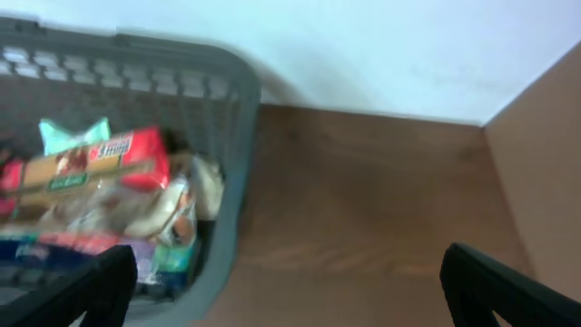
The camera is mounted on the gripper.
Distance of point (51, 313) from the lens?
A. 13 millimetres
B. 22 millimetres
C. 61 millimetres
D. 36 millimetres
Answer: C
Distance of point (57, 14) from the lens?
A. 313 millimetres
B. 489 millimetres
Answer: B
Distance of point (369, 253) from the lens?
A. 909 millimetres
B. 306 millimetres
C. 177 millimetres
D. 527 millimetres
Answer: D
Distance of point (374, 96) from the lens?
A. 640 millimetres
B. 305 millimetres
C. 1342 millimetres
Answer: A
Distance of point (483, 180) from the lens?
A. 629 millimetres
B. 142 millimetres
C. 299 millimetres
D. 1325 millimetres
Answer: A
